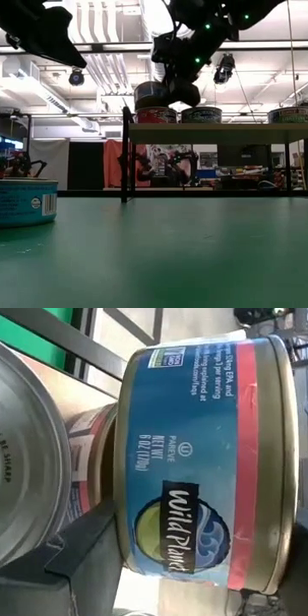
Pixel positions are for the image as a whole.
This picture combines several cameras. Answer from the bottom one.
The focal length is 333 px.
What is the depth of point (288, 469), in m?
0.079
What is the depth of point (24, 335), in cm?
31.3
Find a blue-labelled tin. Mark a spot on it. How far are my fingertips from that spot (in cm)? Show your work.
Where the fingertips would meet: pixel (201, 509), depth ≈ 10.9 cm
Blue-labelled tin: pixel (196, 460), depth ≈ 8.2 cm
Ahead = object depth − fingertip depth = 8.2 − 10.9 = -2.7 cm
Right of the fingertips ≈ -0.4 cm
Down from the fingertips ≈ -1.7 cm
Total distance = √(ahead² + right² + down²) = √((-2.7)² + (-0.4)² + (-1.7)²) = 3.2 cm
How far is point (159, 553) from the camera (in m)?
0.089
